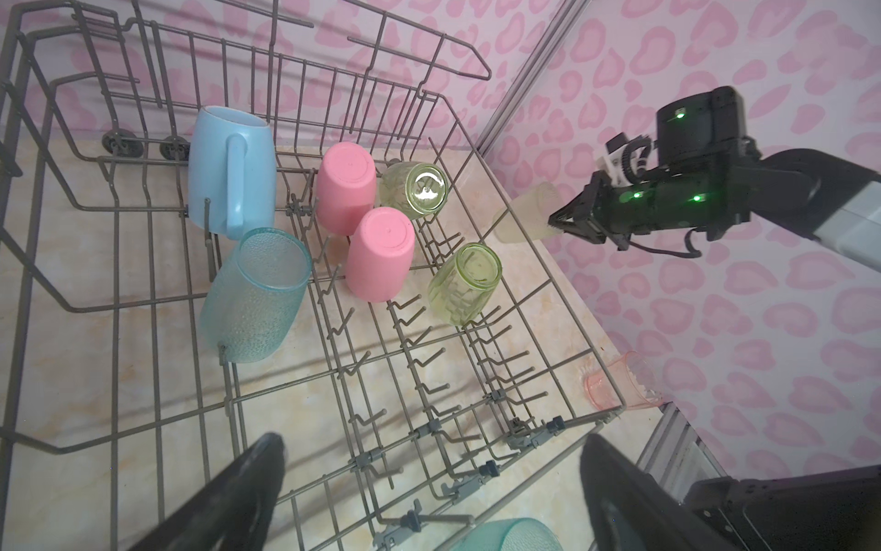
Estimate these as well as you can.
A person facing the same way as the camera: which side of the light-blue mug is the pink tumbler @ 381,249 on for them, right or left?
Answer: Right.
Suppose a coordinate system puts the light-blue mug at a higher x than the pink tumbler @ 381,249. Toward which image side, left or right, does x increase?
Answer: Left.
